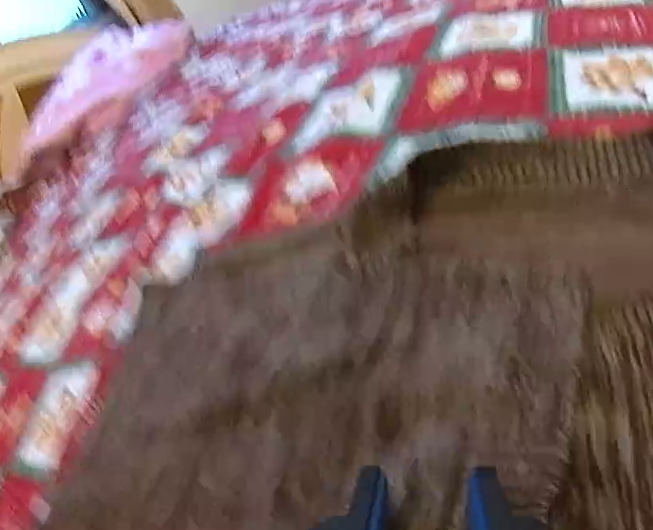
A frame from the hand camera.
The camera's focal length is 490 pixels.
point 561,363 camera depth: 11.7 centimetres
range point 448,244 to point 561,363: 6.8 centimetres
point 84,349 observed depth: 28.9 centimetres
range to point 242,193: 30.7 centimetres
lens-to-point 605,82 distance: 21.6 centimetres
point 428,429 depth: 12.3 centimetres
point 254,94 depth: 47.9 centimetres
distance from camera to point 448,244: 17.3 centimetres
